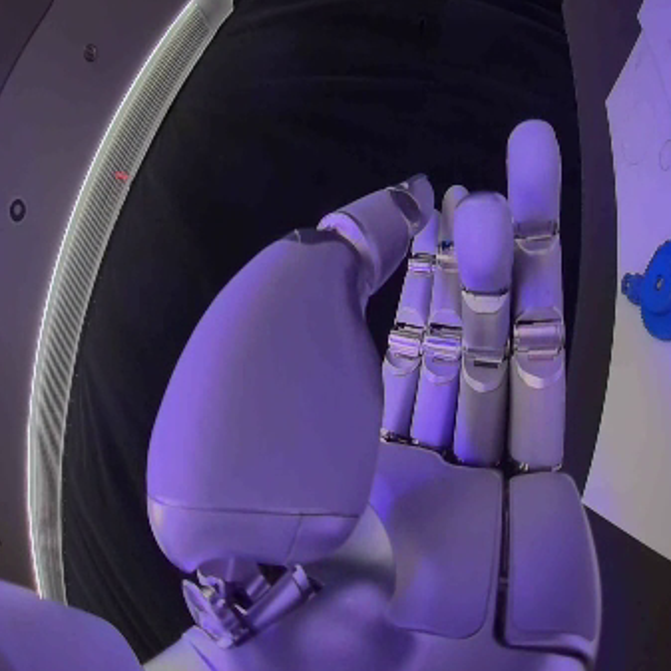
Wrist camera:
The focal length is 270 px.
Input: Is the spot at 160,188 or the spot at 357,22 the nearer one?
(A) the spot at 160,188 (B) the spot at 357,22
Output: B
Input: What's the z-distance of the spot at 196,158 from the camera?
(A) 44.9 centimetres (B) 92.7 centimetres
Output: B
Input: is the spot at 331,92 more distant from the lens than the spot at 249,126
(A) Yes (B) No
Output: B
